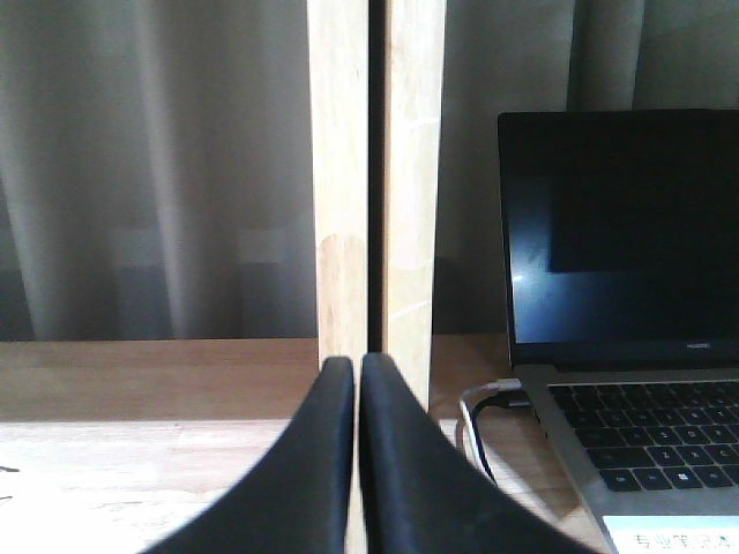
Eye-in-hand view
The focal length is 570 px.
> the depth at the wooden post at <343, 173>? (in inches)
The wooden post at <343, 173> sits about 6.7 in away.
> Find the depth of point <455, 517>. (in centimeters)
6.6 cm.
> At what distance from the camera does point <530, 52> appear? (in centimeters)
I'd estimate 49.0 cm.
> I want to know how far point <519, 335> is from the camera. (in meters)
That's 0.455 m.
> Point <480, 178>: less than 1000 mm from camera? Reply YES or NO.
YES
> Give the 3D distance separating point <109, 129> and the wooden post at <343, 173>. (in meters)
0.424 m or so.
